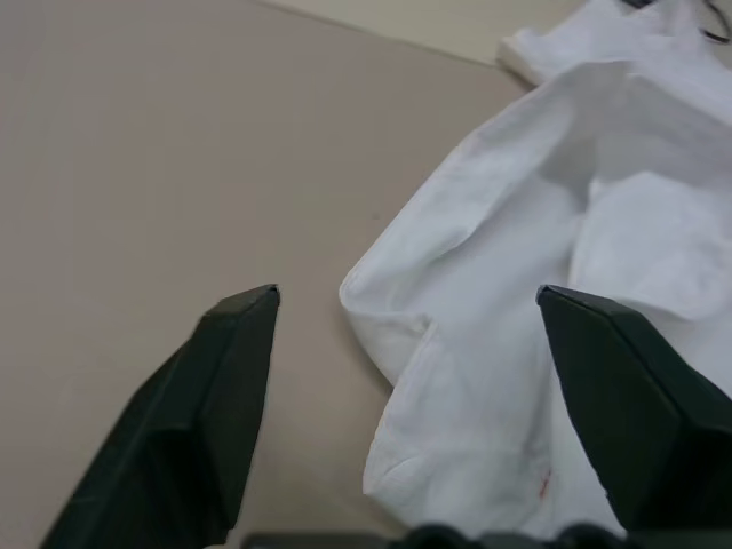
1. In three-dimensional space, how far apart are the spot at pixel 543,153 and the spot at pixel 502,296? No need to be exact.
71 mm.
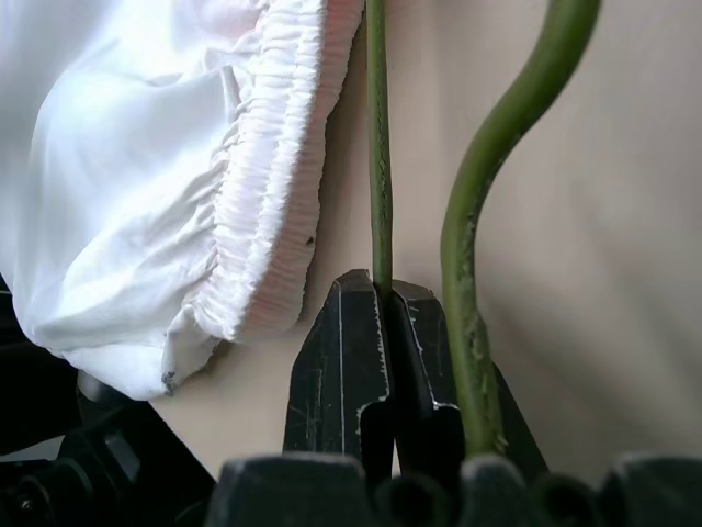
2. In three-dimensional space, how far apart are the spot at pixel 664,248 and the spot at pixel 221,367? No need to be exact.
126 mm.
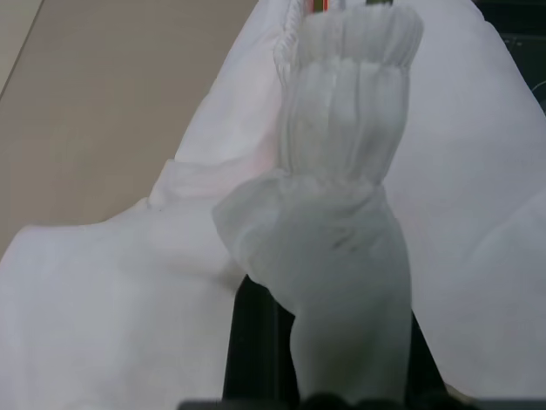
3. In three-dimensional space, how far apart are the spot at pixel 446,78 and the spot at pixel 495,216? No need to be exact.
94 mm.
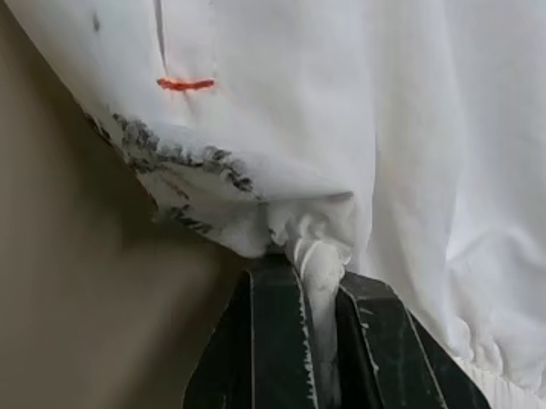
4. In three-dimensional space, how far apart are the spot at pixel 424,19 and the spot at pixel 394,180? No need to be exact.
27 mm.
